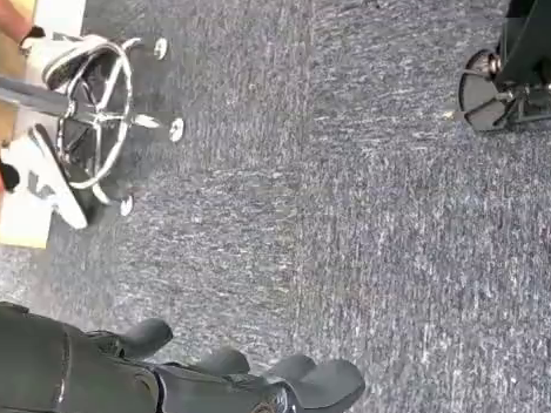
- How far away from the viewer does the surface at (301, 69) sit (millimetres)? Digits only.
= 792
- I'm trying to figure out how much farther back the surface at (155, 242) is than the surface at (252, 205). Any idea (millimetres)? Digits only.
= 156
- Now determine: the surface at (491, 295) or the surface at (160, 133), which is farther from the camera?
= surface at (160, 133)
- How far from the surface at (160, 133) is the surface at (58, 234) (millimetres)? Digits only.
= 461
